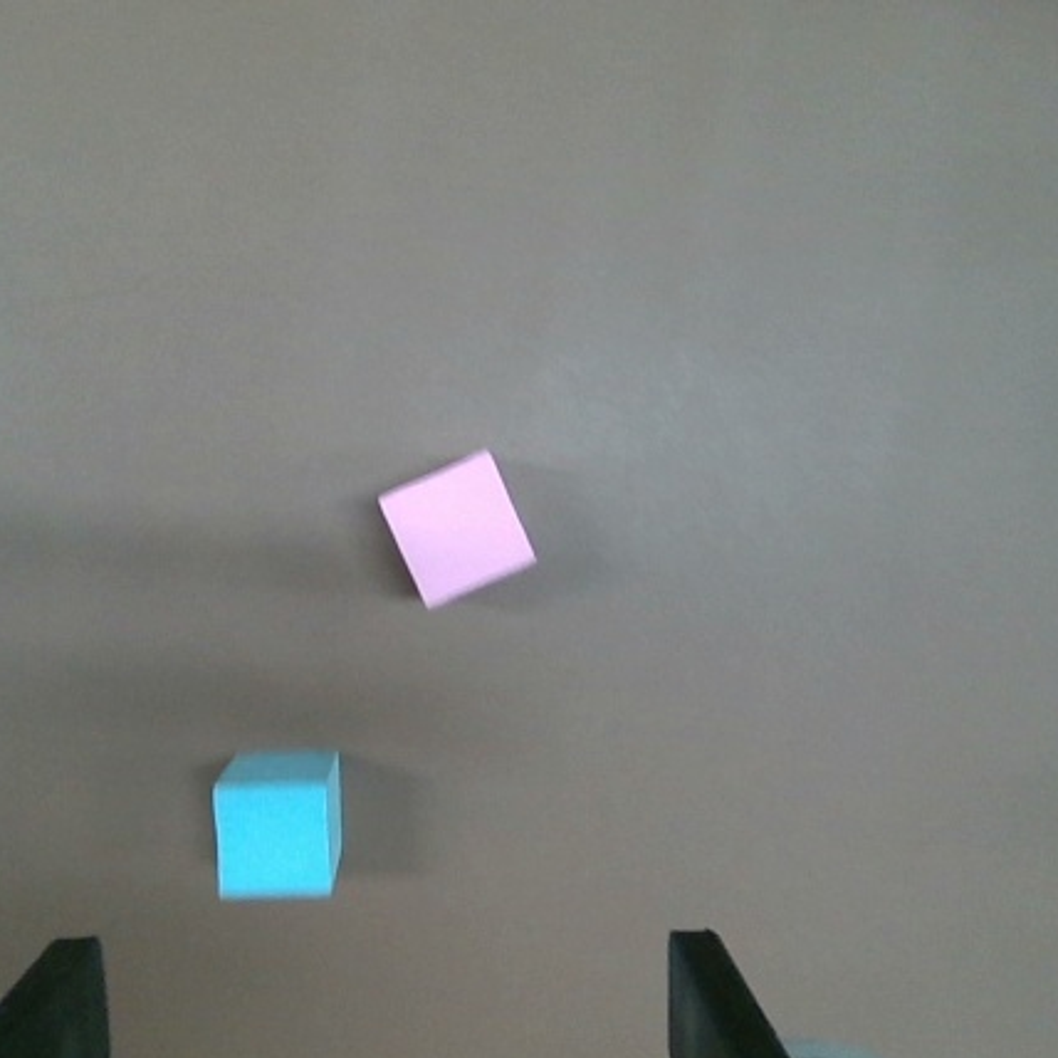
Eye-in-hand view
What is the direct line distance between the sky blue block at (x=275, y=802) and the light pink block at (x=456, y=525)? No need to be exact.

about 17 centimeters

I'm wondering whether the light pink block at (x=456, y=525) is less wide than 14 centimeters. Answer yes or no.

yes

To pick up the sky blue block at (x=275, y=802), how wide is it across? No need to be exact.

about 6 centimeters

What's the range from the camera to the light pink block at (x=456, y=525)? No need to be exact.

about 48 centimeters

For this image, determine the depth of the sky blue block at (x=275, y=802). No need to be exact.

about 49 centimeters

